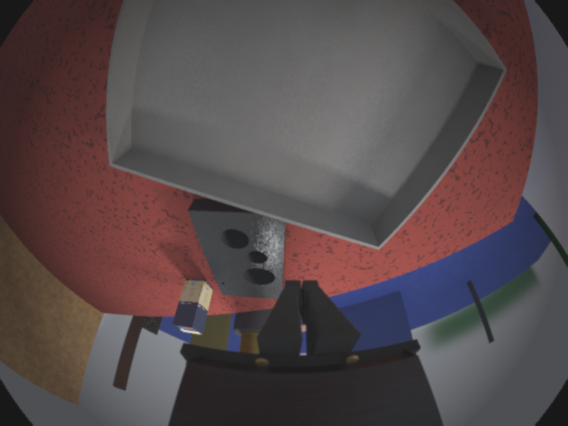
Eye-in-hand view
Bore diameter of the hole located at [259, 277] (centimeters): 3.9
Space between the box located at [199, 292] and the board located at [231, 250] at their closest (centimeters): 2.7
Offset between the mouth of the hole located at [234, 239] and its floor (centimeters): 1.6
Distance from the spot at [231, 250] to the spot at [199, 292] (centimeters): 12.2
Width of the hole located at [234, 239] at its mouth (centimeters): 2.9
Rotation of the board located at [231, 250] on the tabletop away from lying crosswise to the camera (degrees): 89
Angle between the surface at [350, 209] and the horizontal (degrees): 0
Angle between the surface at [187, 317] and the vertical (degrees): 0
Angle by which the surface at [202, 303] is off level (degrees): 89
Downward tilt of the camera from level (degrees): 49
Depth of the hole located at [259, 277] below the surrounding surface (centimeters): 1.7
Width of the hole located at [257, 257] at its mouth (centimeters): 2.2
